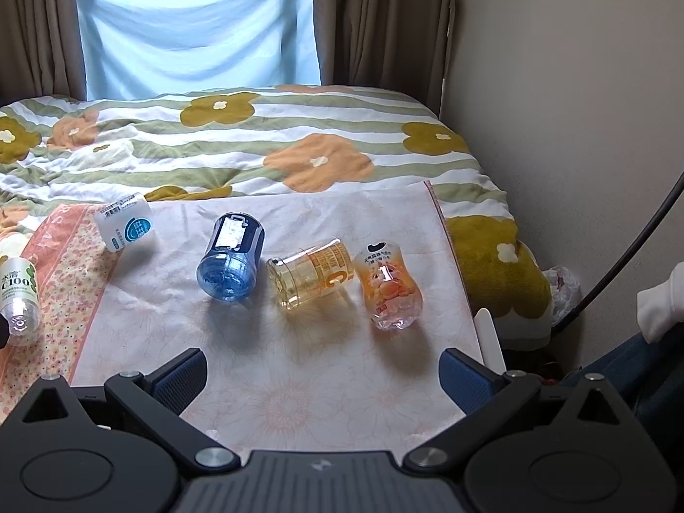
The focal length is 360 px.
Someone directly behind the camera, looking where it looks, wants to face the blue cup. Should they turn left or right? left
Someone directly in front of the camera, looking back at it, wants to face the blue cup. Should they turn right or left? right
